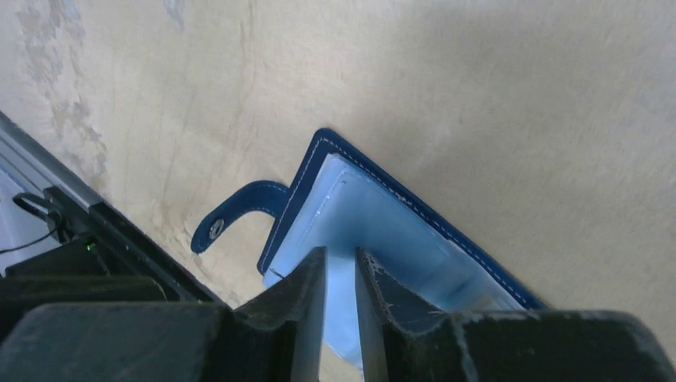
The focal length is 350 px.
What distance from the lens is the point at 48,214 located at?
0.337 meters

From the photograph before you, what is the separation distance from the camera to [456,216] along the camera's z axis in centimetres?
12.8

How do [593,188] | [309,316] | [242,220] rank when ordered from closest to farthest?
[309,316], [593,188], [242,220]

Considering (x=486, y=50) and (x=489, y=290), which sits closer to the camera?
(x=486, y=50)

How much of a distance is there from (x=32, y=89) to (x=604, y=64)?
407mm

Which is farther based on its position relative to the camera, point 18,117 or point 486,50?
point 18,117

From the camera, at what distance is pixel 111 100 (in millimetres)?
233

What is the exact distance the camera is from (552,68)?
3.79 inches

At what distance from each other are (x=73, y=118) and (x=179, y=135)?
14.3cm

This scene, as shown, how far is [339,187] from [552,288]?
8.5cm

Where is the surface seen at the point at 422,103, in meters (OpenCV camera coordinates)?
(0.027, -0.032, 0.120)

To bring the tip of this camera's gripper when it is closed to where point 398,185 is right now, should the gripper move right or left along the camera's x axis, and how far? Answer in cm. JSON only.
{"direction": "right", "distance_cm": 2.3}

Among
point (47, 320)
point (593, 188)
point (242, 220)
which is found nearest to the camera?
point (47, 320)

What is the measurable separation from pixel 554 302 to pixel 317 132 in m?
0.109

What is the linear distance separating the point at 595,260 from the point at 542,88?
0.056 metres

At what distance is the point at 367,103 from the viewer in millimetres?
131

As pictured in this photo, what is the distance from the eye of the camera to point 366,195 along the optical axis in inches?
5.37

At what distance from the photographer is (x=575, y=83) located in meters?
0.095

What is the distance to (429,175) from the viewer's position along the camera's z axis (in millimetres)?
128

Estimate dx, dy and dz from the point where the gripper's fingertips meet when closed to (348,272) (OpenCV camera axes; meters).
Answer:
(0.004, 0.008, 0.007)

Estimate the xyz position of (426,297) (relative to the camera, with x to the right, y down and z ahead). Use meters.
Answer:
(0.033, 0.041, 0.138)

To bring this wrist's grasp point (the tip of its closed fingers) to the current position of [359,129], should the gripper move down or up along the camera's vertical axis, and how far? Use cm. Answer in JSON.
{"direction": "up", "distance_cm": 5.2}

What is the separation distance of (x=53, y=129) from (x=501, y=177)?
14.68 inches

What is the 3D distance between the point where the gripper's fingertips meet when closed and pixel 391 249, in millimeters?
23

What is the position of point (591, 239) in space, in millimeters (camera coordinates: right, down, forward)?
(77, 13, 106)

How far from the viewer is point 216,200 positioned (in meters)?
0.208

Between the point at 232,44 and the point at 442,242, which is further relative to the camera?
the point at 232,44
